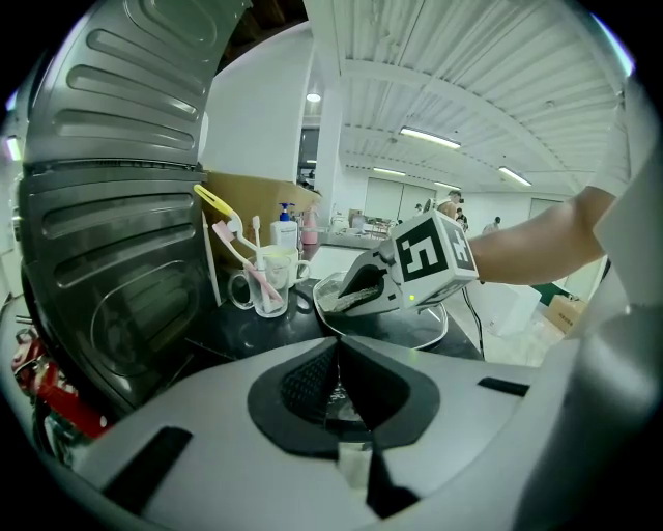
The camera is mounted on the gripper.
<question>Which would the camera see as farther away: the point at [252, 158] or the point at [382, 338]?</question>
<answer>The point at [252, 158].</answer>
<question>Can you estimate how far the point at [293, 339] is from the point at [382, 338]? [mm]</question>
<answer>144 mm.</answer>
<question>Of the point at [448, 314] and the point at [293, 339], which lies nearer to the camera?</question>
<answer>The point at [293, 339].</answer>
<question>Judging from the image, how far is the point at [374, 218] from the point at [410, 201]? [mm]</question>
<answer>1498 mm.</answer>
<question>what is distance of the point at [374, 218] to the camera
[mm]</question>
<answer>5502 mm.</answer>
<question>Which object has the greater depth, the point at [300, 330] or the point at [410, 201]?</question>
<answer>The point at [410, 201].</answer>
<question>Checking: how far is the point at [448, 314] from the point at [300, 330]? [mm]</question>
<answer>328 mm.</answer>
